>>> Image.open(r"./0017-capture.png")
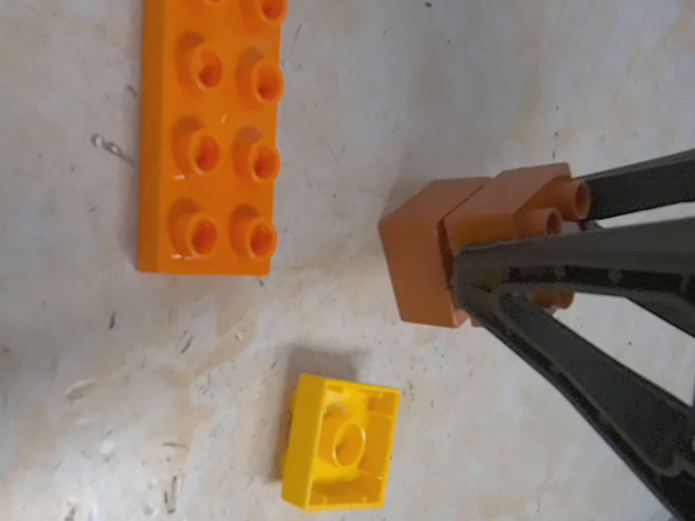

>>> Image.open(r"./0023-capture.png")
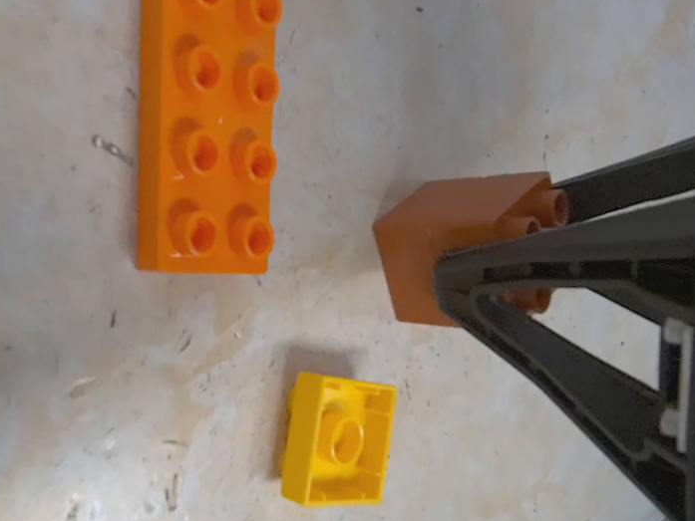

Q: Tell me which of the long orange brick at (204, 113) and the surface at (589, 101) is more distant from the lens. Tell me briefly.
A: The surface at (589, 101), by depth.
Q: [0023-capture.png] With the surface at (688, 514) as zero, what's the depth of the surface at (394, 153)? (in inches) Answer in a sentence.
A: The surface at (394, 153) sits 2.4 inches further back.
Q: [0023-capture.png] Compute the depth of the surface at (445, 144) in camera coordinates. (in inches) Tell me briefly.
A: About 9.0 inches.
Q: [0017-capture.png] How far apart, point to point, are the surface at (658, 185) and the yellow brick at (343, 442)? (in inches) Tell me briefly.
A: approx 3.8 inches
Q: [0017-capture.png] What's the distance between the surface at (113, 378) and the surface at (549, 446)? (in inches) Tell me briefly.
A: About 8.2 inches apart.
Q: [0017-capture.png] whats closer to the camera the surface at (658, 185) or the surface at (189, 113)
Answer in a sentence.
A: That would be the surface at (189, 113).
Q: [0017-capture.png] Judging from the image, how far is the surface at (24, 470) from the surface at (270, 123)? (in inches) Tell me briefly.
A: About 3.5 inches.
